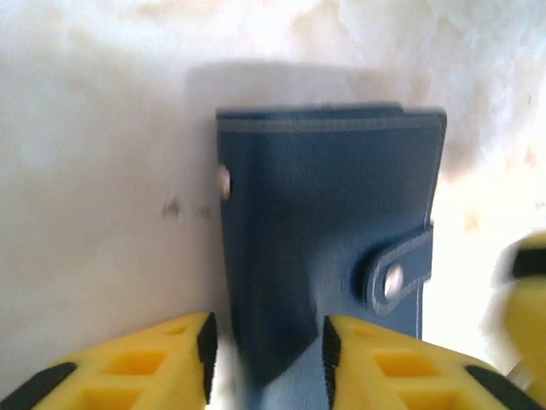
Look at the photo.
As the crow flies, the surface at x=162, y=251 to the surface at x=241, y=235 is 2.0 centimetres.
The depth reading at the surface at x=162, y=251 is 8.3 centimetres.
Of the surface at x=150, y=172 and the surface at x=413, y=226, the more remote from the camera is the surface at x=413, y=226.
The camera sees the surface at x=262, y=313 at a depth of 8.6 centimetres.
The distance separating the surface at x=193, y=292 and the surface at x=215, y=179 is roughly 3.1 centimetres.
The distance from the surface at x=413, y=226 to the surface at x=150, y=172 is 8.4 centimetres.
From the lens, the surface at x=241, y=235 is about 8.1 centimetres away.
